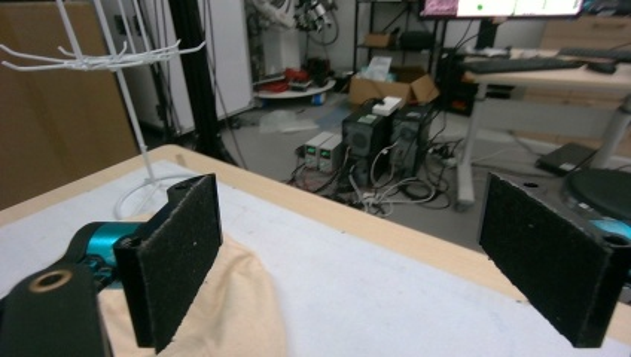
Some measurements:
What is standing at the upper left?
A white wire rack with hooks

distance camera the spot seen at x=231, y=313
~26 centimeters

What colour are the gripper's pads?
The gripper's pads are black.

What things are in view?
Gripper, table, beige cloth, wire rack, cables, cardboard box, desk, screen

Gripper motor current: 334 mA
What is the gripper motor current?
The gripper motor current is 334 mA.

